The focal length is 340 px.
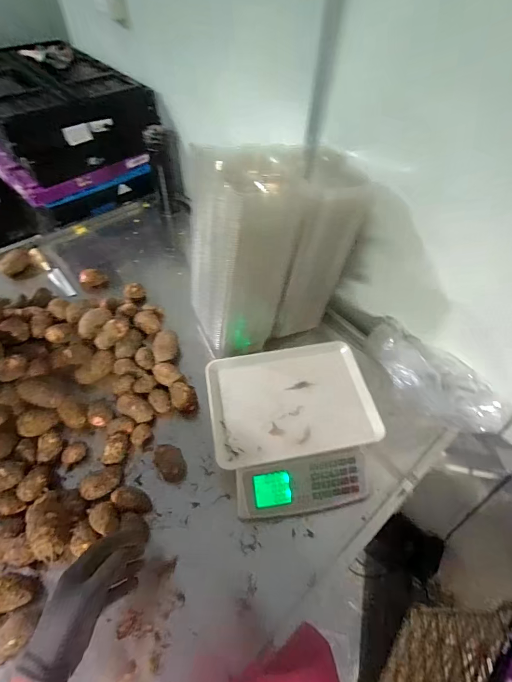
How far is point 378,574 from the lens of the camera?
3.799ft

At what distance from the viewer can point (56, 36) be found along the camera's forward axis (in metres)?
1.155

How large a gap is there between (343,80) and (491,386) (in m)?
0.587

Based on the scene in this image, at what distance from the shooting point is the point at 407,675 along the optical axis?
0.893 meters

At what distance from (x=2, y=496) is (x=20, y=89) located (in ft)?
3.356

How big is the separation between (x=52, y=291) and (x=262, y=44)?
72.3 cm

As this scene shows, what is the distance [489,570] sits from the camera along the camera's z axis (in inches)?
39.47

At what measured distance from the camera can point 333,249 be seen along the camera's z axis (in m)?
0.626

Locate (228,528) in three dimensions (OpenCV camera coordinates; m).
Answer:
(-0.045, 0.307, 0.564)

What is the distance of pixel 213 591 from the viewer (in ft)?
1.689

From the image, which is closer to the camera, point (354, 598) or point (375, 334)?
point (375, 334)

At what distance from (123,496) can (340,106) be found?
2.397ft

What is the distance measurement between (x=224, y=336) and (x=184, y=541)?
0.359 metres

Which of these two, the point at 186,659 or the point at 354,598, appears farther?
the point at 354,598

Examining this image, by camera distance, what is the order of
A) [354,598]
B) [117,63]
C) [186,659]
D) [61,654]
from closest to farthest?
1. [61,654]
2. [186,659]
3. [117,63]
4. [354,598]

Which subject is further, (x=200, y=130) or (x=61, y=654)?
(x=200, y=130)

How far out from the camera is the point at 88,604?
1.206ft

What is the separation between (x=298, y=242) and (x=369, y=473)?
415mm

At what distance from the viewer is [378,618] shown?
1.070 meters

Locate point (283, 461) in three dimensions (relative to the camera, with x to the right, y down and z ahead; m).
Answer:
(0.044, 0.196, 0.562)

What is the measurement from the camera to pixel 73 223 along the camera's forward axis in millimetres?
1000

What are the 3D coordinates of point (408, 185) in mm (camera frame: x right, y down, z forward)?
(255, -261, 577)

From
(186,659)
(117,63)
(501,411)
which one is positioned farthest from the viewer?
(117,63)
